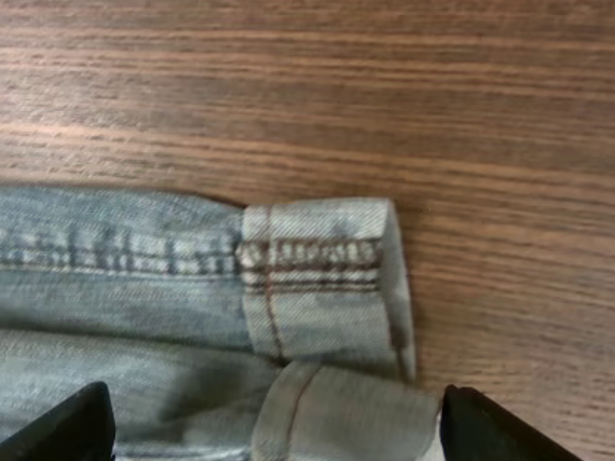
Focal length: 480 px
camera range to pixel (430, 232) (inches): 4
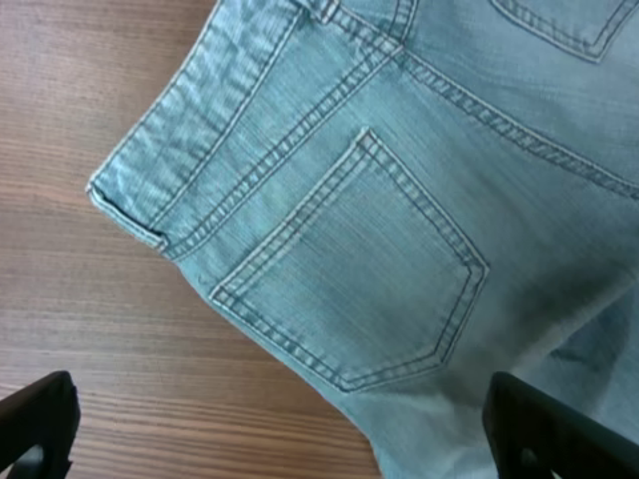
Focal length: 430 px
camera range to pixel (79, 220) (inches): 10
